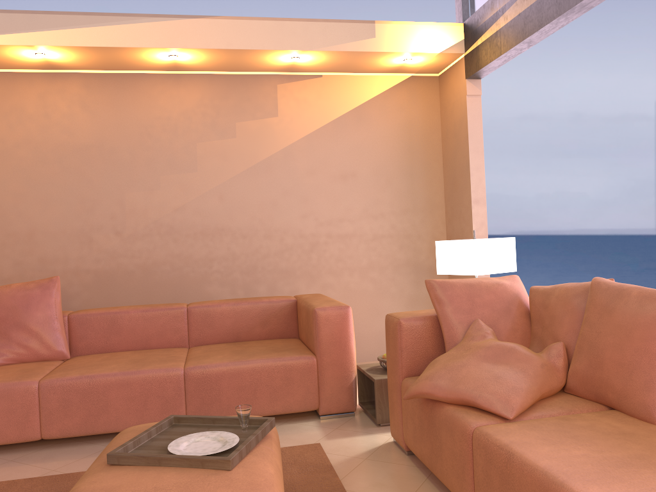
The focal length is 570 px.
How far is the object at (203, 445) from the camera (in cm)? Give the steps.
Edges: (167, 446), (239, 440)
Physical size ≈ 24.6 cm
Apparent size = √((239 − 167)² + (446 − 440)²) = 72 px
Distance = focal length × physical size ÷ apparent size = 570 × 24.6 ÷ 72 = 194.8 cm
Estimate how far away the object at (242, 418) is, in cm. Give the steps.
Edges: (243, 404), (243, 429)
Physical size ≈ 9.1 cm
Apparent size = 429 − 404 = 25 px
Distance = focal length × physical size ÷ apparent size = 570 × 9.1 ÷ 25 = 207.5 cm
